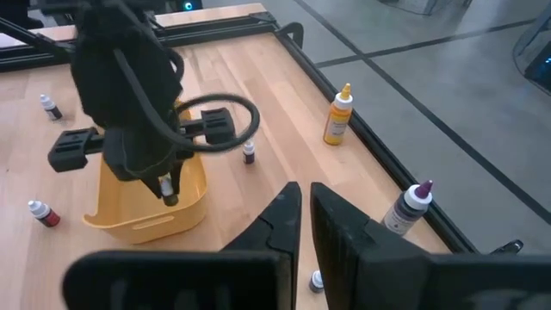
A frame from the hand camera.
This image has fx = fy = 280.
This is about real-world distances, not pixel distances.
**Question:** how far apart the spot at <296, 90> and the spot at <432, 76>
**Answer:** It comes to 201 centimetres.

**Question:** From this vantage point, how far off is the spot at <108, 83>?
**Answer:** I'd estimate 18 centimetres.

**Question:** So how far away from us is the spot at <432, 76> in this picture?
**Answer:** Roughly 216 centimetres from the viewpoint.

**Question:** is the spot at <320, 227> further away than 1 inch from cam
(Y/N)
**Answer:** Y

